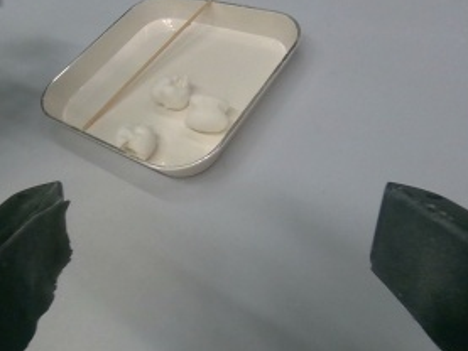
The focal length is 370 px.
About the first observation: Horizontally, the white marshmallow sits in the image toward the left.
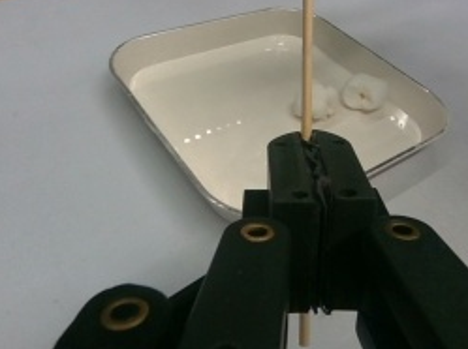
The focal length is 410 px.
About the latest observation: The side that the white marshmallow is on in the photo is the right.
